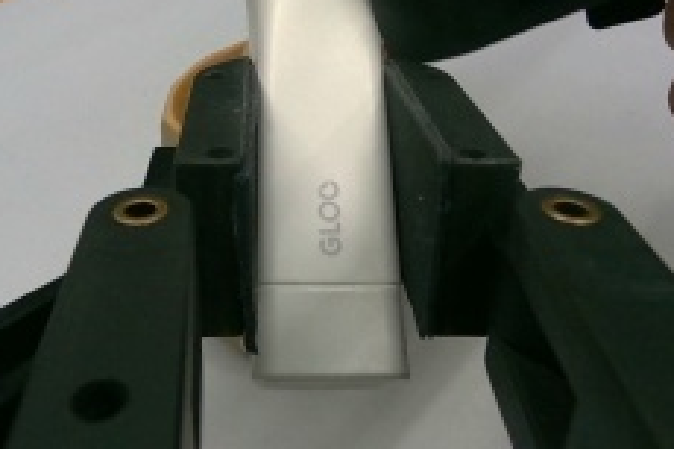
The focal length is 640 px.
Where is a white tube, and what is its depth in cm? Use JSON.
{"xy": [329, 341], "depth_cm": 8.6}
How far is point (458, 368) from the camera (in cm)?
20.1
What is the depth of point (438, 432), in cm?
18.6
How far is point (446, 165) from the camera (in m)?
0.074
